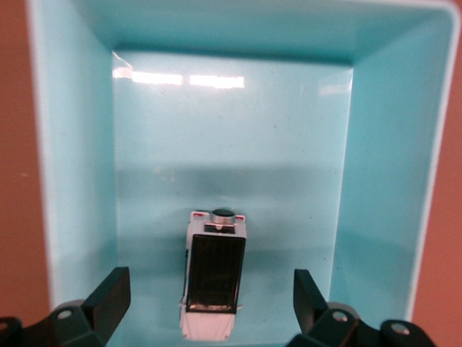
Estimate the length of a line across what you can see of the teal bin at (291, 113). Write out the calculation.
True size ≈ 24.0 cm
Opposite edges: (42, 173), (434, 173)
Size in pixels = 434 − 42 = 392 px
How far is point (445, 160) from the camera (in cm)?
28.9
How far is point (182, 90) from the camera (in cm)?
24.8
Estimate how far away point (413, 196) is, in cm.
19.3
